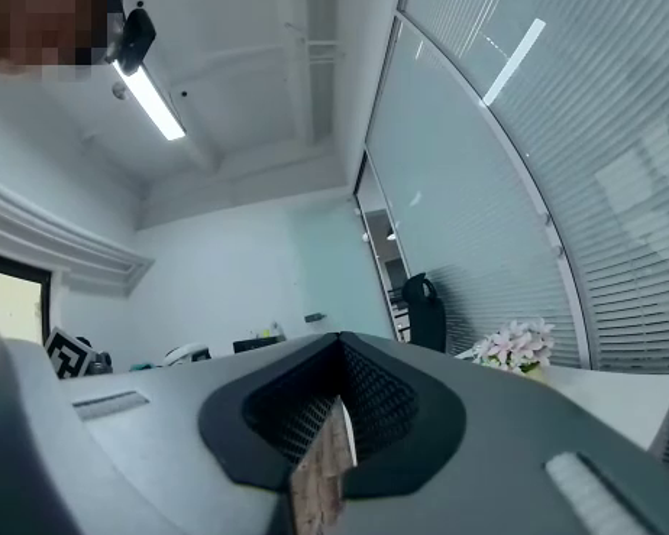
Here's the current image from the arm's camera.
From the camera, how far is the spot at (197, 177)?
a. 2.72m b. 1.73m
a
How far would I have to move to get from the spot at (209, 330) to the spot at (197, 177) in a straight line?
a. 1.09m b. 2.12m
b
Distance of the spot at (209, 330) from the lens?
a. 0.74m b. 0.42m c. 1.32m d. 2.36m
d
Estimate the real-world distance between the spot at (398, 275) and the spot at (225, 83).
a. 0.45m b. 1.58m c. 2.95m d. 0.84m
c
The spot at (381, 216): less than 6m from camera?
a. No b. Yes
b
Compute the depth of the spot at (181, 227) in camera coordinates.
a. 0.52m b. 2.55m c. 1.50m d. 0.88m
b
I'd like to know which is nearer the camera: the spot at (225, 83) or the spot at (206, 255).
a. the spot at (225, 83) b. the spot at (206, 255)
a
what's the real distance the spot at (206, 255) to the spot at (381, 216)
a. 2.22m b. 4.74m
a
